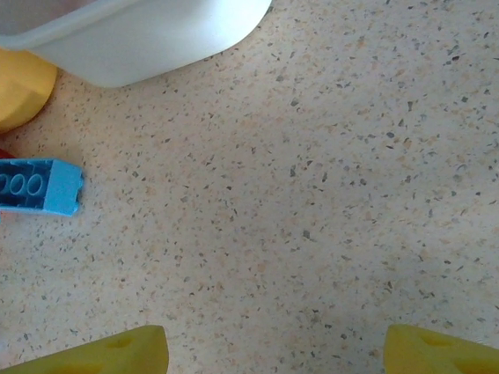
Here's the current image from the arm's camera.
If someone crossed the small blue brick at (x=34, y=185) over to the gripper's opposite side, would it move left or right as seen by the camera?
right
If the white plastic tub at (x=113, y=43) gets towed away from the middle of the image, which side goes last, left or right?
right
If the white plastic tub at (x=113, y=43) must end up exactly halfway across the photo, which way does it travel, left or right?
right
